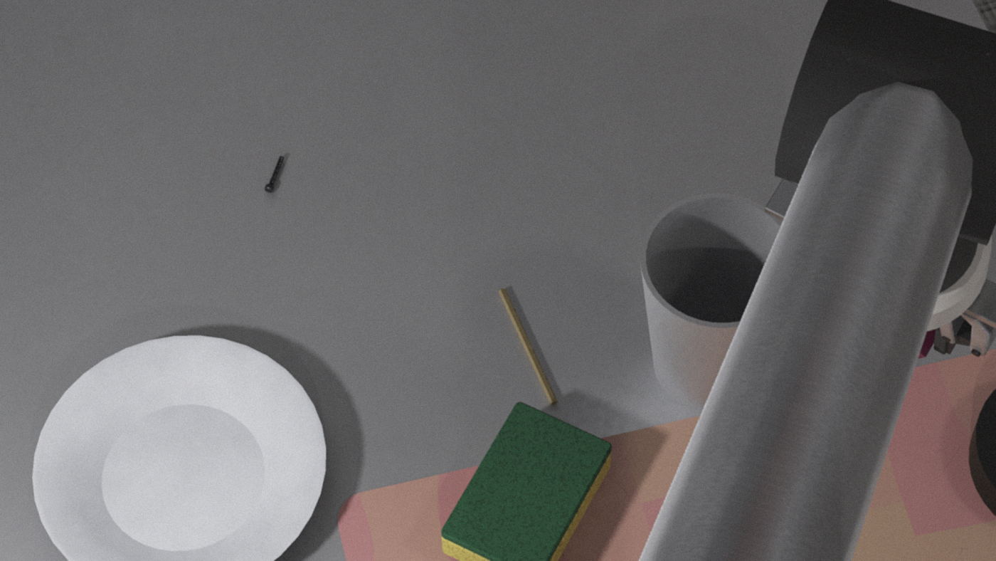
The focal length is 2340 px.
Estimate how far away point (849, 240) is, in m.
0.800
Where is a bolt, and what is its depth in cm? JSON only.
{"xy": [270, 186], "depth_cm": 139.9}
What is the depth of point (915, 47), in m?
0.878
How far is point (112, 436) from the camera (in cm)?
131.3
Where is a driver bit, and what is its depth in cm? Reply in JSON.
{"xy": [528, 347], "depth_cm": 134.2}
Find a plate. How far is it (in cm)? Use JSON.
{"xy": [180, 456], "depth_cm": 130.8}
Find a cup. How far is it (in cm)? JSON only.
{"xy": [701, 282], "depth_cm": 132.1}
